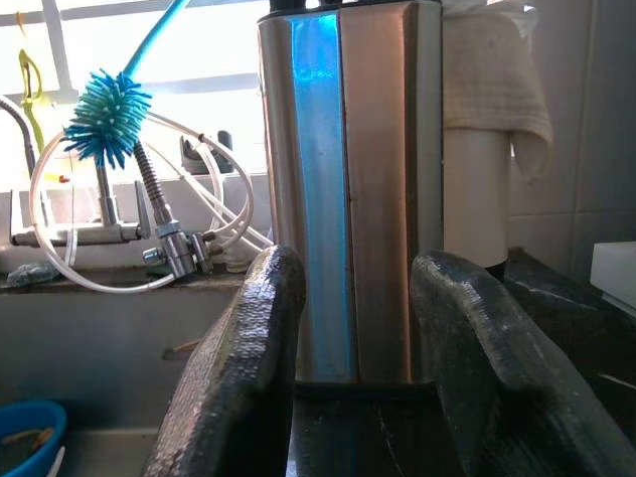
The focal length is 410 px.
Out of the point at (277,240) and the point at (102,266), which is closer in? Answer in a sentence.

That's the point at (277,240).

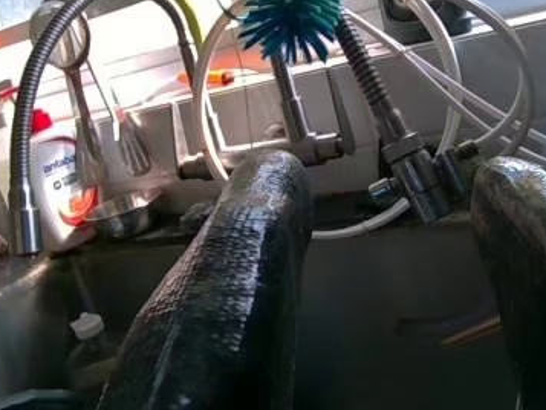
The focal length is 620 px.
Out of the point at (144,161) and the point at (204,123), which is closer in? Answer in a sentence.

That's the point at (204,123).

